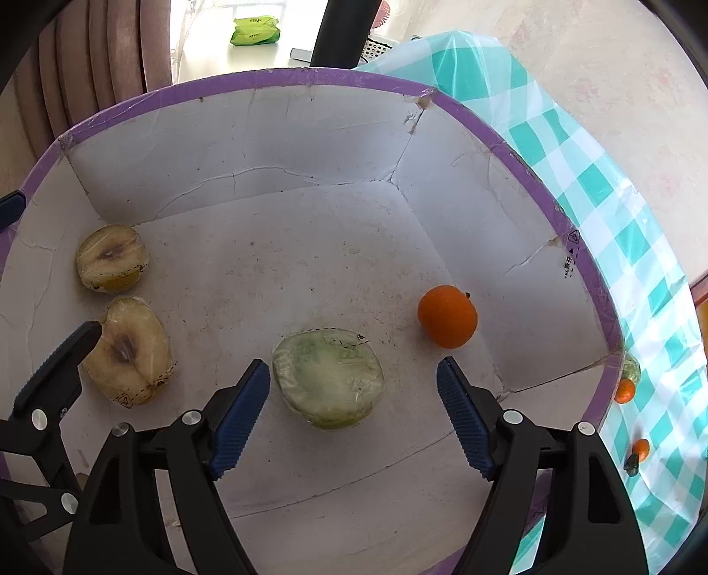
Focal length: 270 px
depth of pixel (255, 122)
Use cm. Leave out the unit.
16.7
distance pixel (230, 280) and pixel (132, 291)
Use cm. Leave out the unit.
8.6
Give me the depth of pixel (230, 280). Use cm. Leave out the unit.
18.8
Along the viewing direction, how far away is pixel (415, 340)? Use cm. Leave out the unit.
20.1
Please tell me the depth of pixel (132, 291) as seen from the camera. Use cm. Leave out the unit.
16.1
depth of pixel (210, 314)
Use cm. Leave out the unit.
17.3
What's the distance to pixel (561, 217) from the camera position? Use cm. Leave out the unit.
13.8
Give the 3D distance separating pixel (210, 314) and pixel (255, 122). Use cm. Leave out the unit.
14.7
